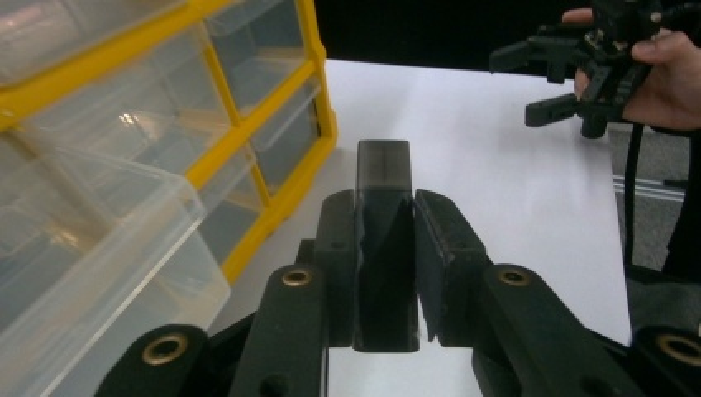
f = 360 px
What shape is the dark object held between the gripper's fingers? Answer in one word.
Rectangular
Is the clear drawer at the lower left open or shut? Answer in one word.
Open
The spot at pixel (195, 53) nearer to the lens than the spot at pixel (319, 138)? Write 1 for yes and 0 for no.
1
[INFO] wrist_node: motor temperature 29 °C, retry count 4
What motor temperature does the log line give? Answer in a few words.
29 °C
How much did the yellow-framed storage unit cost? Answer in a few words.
Can't tell from the photo
